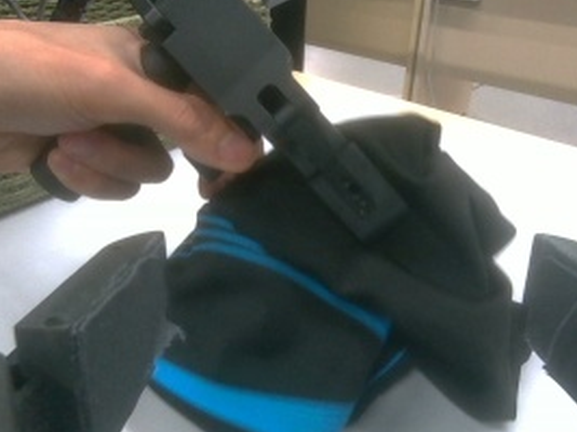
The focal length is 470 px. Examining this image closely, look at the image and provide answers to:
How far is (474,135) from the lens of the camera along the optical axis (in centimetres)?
52.4

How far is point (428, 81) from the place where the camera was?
5.087 ft

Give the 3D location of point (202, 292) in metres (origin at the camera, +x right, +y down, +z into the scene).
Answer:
(-0.038, 0.034, 0.208)

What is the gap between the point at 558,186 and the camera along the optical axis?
1.315ft

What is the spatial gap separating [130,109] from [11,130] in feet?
0.183

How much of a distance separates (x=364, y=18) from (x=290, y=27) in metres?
0.676

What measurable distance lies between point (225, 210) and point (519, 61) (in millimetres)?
1427

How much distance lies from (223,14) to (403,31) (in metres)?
1.518

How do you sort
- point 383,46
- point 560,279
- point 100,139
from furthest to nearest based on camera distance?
point 383,46
point 100,139
point 560,279

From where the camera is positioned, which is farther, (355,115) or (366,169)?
(355,115)

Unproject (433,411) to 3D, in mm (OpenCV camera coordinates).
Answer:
(70, 94, 222)

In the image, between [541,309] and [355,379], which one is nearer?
[541,309]

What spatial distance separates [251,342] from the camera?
195 millimetres

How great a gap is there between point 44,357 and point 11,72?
15.4cm

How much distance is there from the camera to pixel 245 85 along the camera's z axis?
160 mm

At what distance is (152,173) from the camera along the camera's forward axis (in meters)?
0.227

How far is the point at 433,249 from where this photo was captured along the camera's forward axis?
190mm

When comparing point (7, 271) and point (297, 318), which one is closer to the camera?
point (297, 318)

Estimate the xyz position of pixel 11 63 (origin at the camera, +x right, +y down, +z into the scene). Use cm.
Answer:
(-10.4, -5.8, 18.1)

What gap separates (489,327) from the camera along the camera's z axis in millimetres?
190

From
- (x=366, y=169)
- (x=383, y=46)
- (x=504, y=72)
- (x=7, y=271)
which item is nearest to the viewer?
(x=366, y=169)

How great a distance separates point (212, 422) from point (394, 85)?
1.566 m

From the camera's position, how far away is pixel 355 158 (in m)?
0.177
